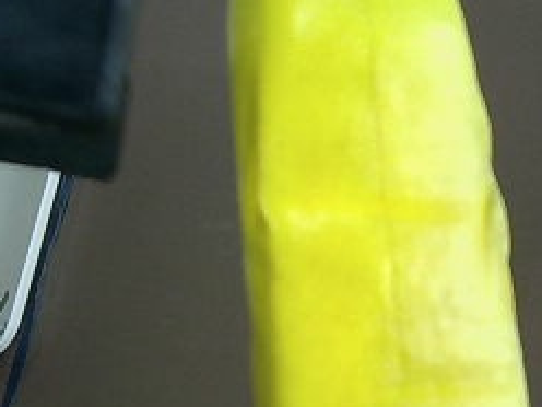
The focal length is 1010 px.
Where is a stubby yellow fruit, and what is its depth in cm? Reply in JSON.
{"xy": [376, 237], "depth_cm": 12.6}
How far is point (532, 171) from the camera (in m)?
0.466
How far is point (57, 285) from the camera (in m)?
0.621
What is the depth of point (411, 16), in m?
0.131
